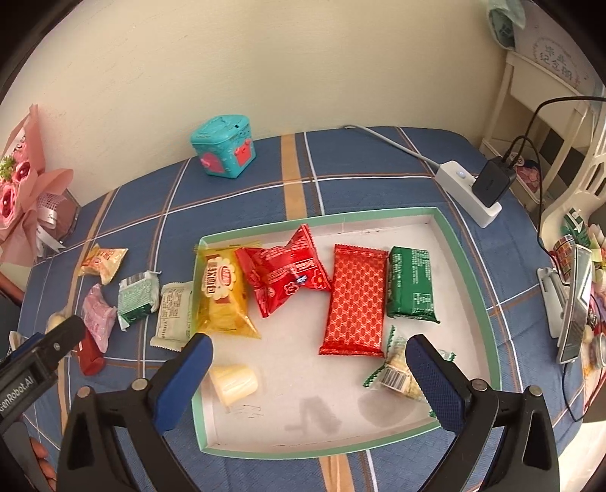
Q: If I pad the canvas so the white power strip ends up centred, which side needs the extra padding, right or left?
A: right
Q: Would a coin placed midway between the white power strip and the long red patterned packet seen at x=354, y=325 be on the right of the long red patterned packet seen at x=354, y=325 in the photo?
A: yes
